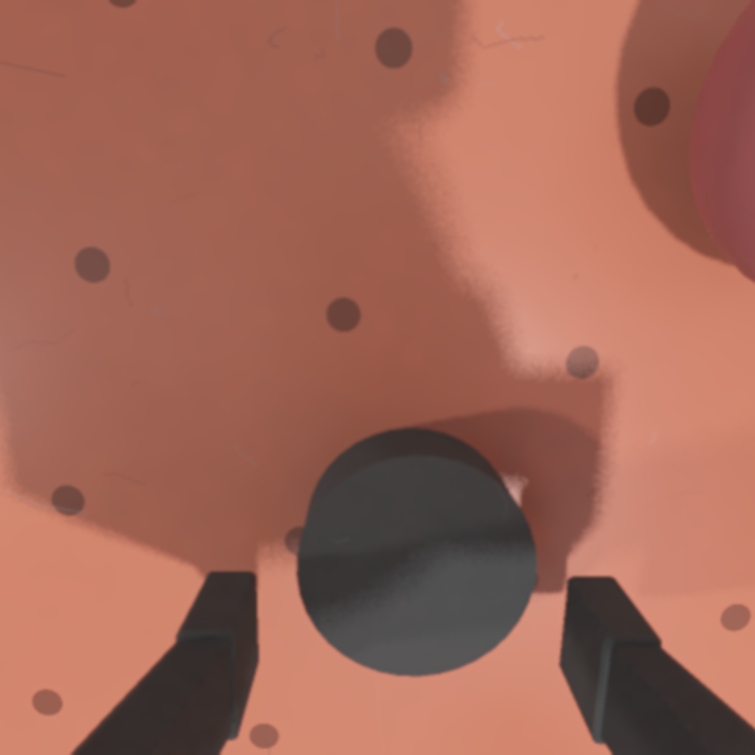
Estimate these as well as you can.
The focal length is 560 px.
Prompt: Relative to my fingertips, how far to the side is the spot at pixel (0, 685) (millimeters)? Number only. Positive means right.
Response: -88

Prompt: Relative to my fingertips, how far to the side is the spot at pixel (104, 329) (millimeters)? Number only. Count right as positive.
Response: -58

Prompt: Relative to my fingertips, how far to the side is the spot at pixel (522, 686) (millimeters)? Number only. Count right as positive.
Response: 26

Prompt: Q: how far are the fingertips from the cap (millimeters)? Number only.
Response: 13

